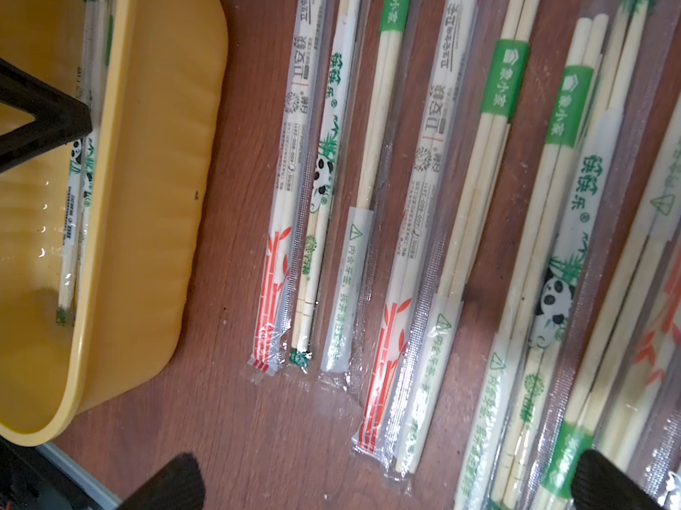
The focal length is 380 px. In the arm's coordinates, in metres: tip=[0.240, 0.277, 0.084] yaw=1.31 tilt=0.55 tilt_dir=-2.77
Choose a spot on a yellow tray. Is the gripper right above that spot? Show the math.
Yellow tray: pixel (28, 370)
Spot straight below the gripper: (454, 382)
Offset right in the image ≈ -0.248 m
Offset up in the image ≈ -0.013 m (measured parallel to the ground, though from here the point appears above the landing spot)
Image right, in the arm's axes = (cos(yaw), sin(yaw)) = (cos(1.31), sin(1.31)) = (0.258, 0.966)
Image up, in the arm's axes = (-sin(yaw), cos(yaw)) = (-0.966, 0.258)
Move = offset right × image right + offset up × image up = -0.248 × (0.258, 0.966) + (-0.013) × (-0.966, 0.258) = (-0.051, -0.243) m
New position = tip + move = (0.240, 0.277) + (-0.051, -0.243) = (0.189, 0.034) m
Distance to move = √((-0.051)² + (-0.243)²) = 0.248 m
Lined up (within 0.02 m)? 0.248 ≥ 0.02, so no
